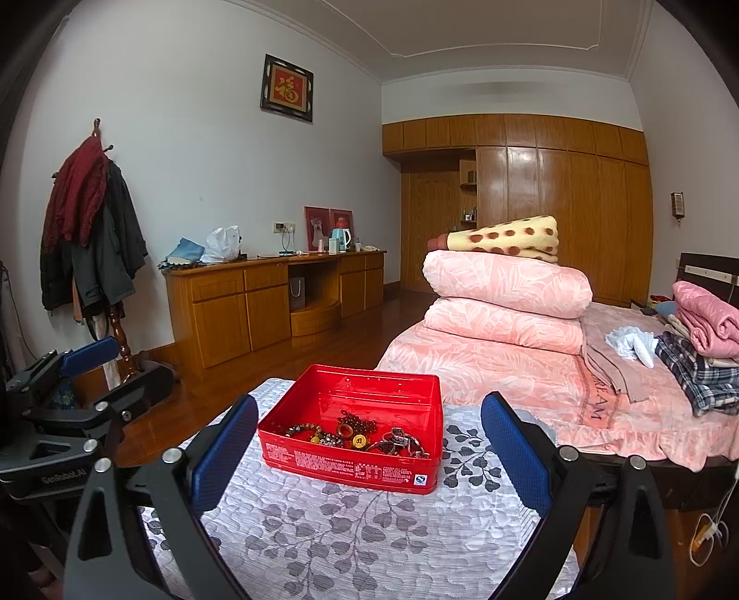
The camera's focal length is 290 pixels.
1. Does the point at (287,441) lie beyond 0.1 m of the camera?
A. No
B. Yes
B.
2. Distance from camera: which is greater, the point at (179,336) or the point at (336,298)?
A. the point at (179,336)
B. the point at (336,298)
B.
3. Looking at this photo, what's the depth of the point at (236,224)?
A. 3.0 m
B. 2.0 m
B.
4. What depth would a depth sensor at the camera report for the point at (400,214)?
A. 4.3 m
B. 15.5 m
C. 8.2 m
A.
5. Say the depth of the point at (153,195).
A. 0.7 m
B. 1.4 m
B.
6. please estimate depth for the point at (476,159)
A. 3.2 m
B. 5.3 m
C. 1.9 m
A.
